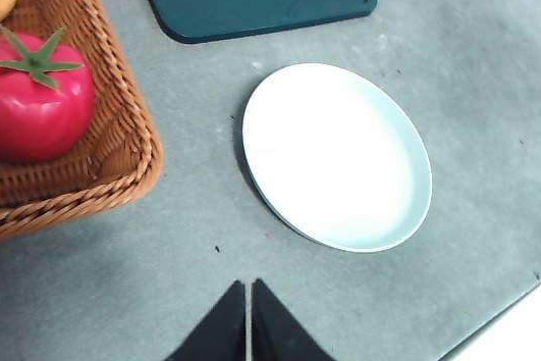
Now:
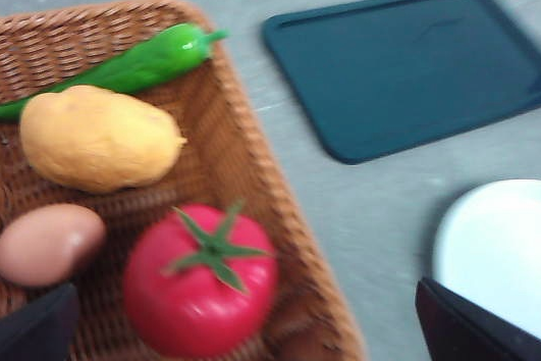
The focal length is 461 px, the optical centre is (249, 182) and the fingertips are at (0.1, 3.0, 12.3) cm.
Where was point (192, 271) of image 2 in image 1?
[13, 73]
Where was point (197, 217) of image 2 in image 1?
[21, 38]
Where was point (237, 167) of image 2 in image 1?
[70, 19]
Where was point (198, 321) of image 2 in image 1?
[17, 111]
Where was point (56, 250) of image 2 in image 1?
out of view
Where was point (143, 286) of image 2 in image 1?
out of view
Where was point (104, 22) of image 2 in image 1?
out of view
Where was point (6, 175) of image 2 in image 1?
out of view
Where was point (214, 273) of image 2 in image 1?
[32, 77]
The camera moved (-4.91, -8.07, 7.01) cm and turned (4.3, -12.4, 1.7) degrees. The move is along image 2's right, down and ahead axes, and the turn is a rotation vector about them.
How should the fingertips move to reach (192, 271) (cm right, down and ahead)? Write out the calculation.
Same point in image 1: (13, 73)
Lens distortion: small
Without the rotation = (13, 73) rotated by (-4.3, 12.4, -1.7) degrees = (128, 121)
Shift in y = 121 − 271 = -150 px
Pixels from centre = 121 − 182 = -61 px
Depth = (focal length × move down − pixels from centre × move ahead) ÷ shift = (461 × (-8.07) − (-61) × 7.01) ÷ (-150) = (-3720.27 − (-427.61)) ÷ (-150) = -3292.66 ÷ (-150) = 22.0 cm
Right of the camera = (x − centre x) × depth ÷ focal length = (192 − 249) × 22.0 ÷ 461 = -2.7 cm
Down from the camera = (y − centre y) × depth ÷ focal length = (271 − 182) × 22.0 ÷ 461 = 4.2 cm
From the fingertips = (right, down, depth) − fingertips = (-2.7, 4.2, 22.0) − (0.1, 3.0, 12.3) = (-2.8, 1.2, 9.7) cm
Would closing now pinch that exact spot? no
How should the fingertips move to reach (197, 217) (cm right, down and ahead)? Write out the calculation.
Same point in image 1: (21, 38)
Lens distortion: small
Without the rotation = (21, 38) rotated by (-4.3, 12.4, -1.7) degrees = (135, 89)
Shift in y = 89 − 217 = -128 px
Pixels from centre = 89 − 182 = -93 px
Depth = (focal length × move down − pixels from centre × move ahead) ÷ shift = (461 × (-8.07) − (-93) × 7.01) ÷ (-128) = (-3720.27 − (-651.93)) ÷ (-128) = -3068.34 ÷ (-128) = 24.0 cm
Right of the camera = (x − centre x) × depth ÷ focal length = (197 − 249) × 24.0 ÷ 461 = -2.7 cm
Down from the camera = (y − centre y) × depth ÷ focal length = (217 − 182) × 24.0 ÷ 461 = 1.8 cm
From the fingertips = (right, down, depth) − fingertips = (-2.7, 1.8, 24.0) − (0.1, 3.0, 12.3) = (-2.8, -1.2, 11.7) cm
Would closing now pinch that exact spot? no
